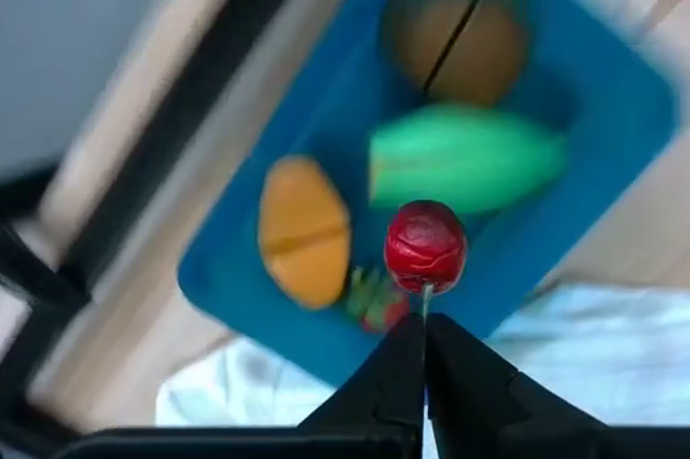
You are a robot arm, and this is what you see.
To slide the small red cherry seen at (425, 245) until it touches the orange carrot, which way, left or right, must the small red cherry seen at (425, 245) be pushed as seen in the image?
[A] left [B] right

[A]

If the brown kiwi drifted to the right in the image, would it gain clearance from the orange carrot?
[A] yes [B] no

[A]

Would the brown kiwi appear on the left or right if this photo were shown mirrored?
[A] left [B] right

[A]

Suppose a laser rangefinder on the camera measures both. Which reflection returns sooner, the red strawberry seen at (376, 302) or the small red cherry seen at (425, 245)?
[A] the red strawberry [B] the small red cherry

[B]

